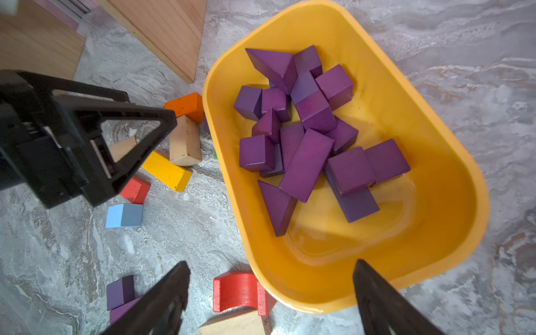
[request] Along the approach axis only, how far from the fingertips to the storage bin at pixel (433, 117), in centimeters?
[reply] 6.5 cm
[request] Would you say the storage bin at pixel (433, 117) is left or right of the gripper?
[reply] right
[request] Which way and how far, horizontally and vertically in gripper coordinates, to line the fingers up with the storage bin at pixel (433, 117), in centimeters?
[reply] right by 11.1 cm, up by 5.7 cm
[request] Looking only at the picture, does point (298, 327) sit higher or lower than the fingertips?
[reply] lower
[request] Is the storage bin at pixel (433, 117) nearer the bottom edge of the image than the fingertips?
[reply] no
